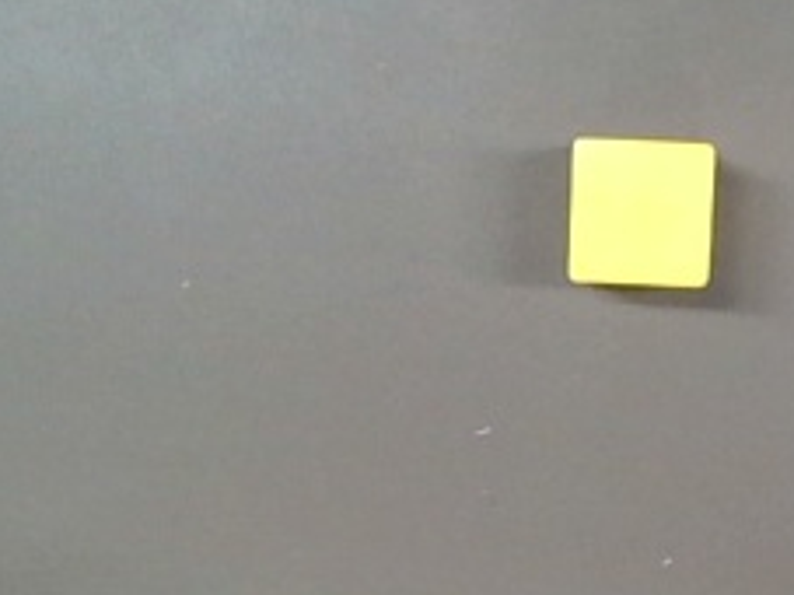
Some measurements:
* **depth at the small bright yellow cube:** 19 inches
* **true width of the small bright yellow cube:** 2 inches
